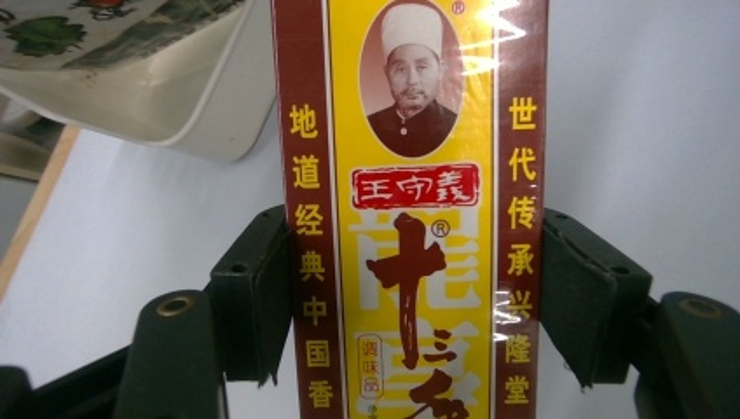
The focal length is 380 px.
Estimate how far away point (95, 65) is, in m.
0.210
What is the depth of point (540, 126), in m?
0.073
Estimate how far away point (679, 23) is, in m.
0.143
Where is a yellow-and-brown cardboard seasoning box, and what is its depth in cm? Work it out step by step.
Pixel: (412, 74)
Edges: (287, 209), (541, 209)
Size in pixels = 541 - 287 = 254 px
Actual size ≈ 5.2 cm
Depth = focal length · actual size / size in pixels = 380 · 5.2 / 254 = 7.8 cm
